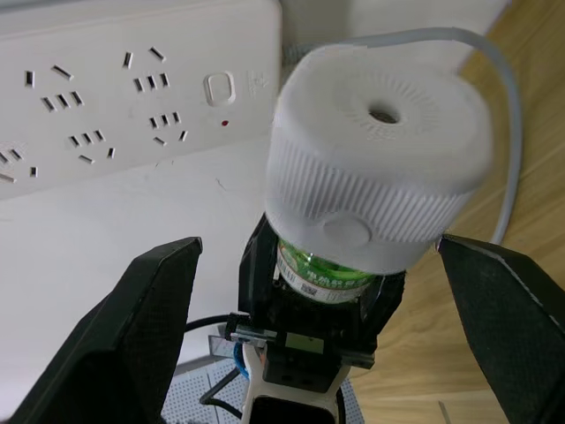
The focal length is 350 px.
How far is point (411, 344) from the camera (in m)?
0.414
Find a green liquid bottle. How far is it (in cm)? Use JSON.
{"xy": [319, 278], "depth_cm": 12.4}
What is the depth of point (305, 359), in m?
0.167
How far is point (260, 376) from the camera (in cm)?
18.5
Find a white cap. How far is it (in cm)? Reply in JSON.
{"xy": [381, 147], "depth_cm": 7.3}
